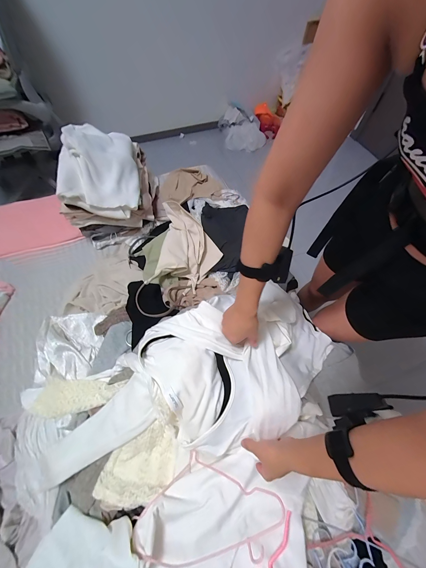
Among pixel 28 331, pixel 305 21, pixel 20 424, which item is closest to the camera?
pixel 20 424

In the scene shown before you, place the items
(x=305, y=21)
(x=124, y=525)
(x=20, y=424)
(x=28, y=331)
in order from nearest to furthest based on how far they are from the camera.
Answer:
(x=124, y=525)
(x=20, y=424)
(x=28, y=331)
(x=305, y=21)

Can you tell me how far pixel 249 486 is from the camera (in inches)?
18.51

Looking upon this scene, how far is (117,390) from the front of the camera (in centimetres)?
53.4

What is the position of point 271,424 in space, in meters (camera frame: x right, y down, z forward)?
(0.115, 0.279, 0.455)

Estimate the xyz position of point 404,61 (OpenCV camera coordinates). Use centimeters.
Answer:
(16.0, -18.6, 19.2)

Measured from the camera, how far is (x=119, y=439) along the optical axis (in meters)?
0.494

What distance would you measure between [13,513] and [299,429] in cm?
65.6

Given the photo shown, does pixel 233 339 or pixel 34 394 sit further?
pixel 34 394

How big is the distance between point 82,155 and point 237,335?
0.690 m

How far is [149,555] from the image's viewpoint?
1.311 ft

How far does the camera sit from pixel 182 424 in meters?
0.473

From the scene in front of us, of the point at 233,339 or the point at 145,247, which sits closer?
the point at 233,339

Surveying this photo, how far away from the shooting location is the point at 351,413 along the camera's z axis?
32.1cm

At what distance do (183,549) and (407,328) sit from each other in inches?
24.46

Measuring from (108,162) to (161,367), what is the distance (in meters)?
0.675

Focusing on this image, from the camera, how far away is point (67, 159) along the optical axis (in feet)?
2.247

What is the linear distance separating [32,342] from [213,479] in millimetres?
643

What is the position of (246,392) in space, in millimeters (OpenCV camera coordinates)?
(70, 226, 477)

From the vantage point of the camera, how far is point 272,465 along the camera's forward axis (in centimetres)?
37.6

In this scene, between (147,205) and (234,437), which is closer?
(234,437)

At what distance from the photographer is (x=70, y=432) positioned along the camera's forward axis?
53.3 centimetres

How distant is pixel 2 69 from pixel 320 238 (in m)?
1.425
